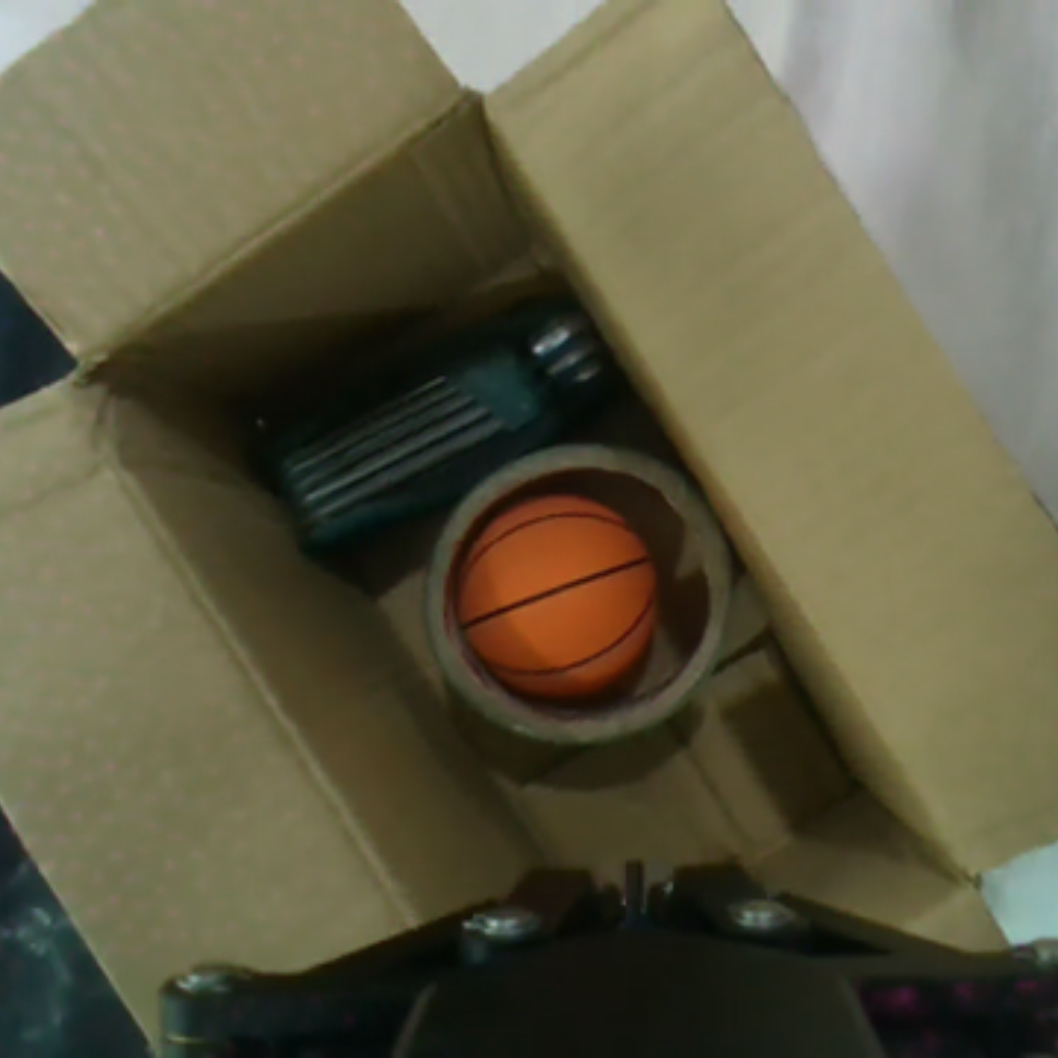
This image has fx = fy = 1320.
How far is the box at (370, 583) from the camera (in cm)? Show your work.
Real span: about 20.7 cm
Edge pixels: (9, 814), (879, 259)
Apparent span = sqrt((879 - 9)^2 + (814 - 259)^2) = 1032 px
Depth = focal length * real span / apparent span = 1320 * 20.7 / 1032 = 26.5 cm
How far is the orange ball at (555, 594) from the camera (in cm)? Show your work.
Real span: about 5.7 cm
Edge pixels: (555, 498), (555, 697)
Apparent span = 697 - 498 = 199 px
Depth = focal length * real span / apparent span = 1320 * 5.7 / 199 = 37.8 cm
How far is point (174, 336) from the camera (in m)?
0.312
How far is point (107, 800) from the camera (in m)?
0.270
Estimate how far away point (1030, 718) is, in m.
0.275
